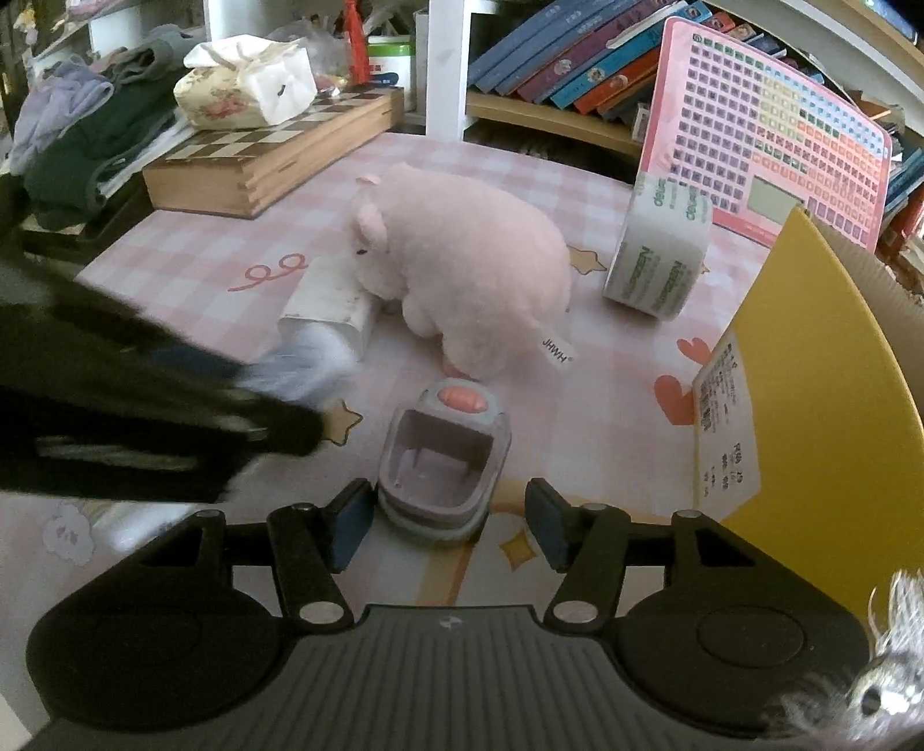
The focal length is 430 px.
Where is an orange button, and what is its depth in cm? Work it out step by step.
Position in the image: (463, 398)
Endpoints: (439, 392), (487, 407)
Span in pixels = sqrt((487 - 439)^2 + (407 - 392)^2) = 50 px
True span ≈ 1.7 cm
Depth = focal length * true span / span in pixels = 430 * 1.7 / 50 = 14.6 cm
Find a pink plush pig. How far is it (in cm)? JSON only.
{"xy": [462, 266], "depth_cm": 16.9}
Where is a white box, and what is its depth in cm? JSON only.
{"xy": [328, 305], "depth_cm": 20.0}
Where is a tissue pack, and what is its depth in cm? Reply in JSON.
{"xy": [249, 80], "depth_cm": 27.3}
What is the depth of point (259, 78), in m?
0.280
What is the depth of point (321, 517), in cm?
9.5
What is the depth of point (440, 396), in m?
0.141
